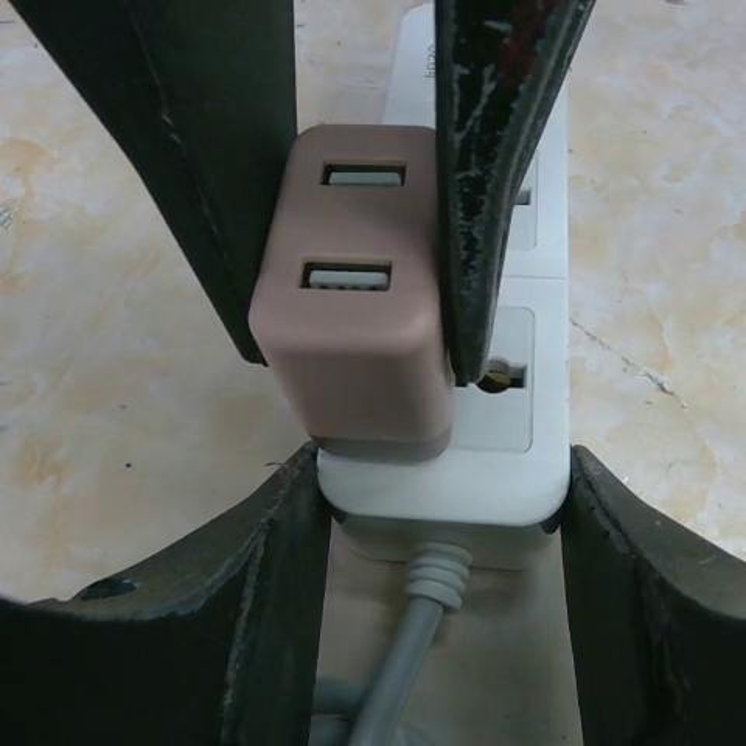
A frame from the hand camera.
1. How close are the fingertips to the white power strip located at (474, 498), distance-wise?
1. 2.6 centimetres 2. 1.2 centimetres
1
